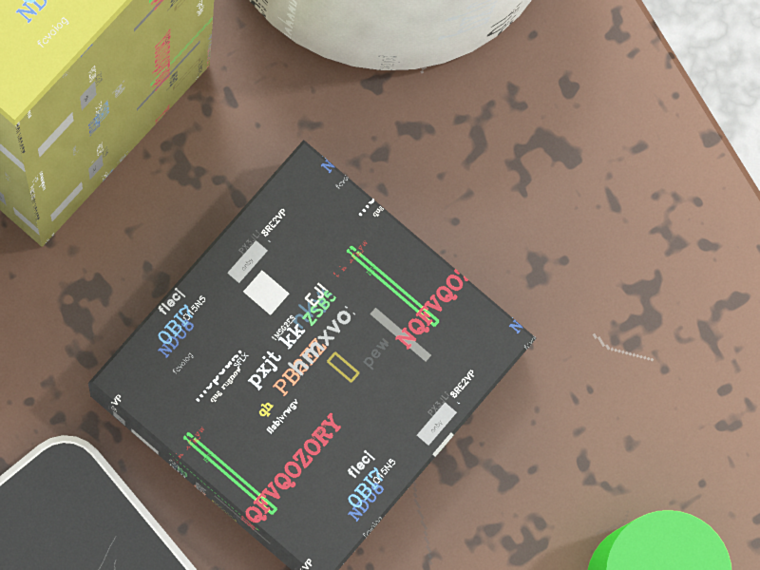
Q1. Say the depth of the box near column 310, row 364. I need it in metres. Number only.
A1. 0.721

Q2. i need the depth for point column 90, row 165
I need it in metres. Number only.
A2. 0.720

Q3. I need the actual distance from the box near column 310, row 364 to point column 438, row 107, not the on-screen one. I need it in metres. Number only.
A3. 0.083

Q4. Find the depth of point column 561, row 264. I need it in metres. Number only.
A4. 0.758

Q5. At what distance from the camera does point column 96, row 131 appear, in metres? Number only.
A5. 0.693

Q6. Depth estimate for point column 377, row 84, please. I need it in metres. Number only.
A6. 0.762

